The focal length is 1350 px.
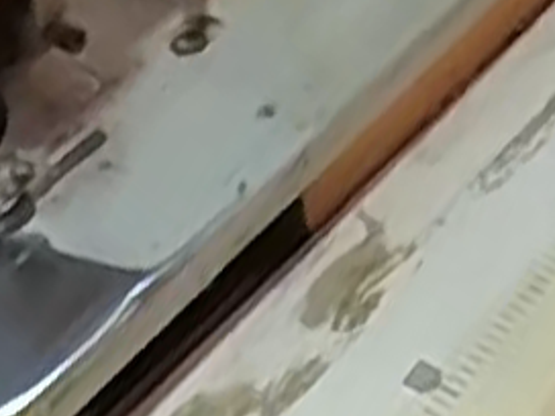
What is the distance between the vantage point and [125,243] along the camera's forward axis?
0.414m

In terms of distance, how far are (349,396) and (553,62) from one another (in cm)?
18.8

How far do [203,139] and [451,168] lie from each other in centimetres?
10.2

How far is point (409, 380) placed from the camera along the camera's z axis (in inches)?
16.92

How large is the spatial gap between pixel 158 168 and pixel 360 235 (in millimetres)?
81

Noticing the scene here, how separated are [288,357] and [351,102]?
0.087m

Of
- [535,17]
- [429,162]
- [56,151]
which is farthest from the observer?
[535,17]

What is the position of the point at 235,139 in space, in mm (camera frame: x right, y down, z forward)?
(-14, -22, 444)

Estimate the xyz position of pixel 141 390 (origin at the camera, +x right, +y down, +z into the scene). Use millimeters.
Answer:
(-47, 63, 476)

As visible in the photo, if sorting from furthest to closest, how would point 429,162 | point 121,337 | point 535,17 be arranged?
point 535,17, point 429,162, point 121,337

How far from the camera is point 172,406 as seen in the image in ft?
1.438

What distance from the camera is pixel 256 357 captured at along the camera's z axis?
1.458 ft

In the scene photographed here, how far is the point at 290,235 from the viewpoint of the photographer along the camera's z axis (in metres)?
0.488

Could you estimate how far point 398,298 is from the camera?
1.494 ft

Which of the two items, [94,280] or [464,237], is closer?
[94,280]

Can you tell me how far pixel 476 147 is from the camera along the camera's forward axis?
19.98 inches

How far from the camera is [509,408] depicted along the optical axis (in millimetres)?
416

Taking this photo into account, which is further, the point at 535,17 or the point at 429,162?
the point at 535,17

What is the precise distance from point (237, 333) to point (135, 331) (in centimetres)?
5.8

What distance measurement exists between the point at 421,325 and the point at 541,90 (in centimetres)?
13.7

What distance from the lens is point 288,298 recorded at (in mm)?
457

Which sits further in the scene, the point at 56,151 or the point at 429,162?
the point at 429,162

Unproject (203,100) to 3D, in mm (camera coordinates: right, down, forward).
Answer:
(-25, -36, 462)
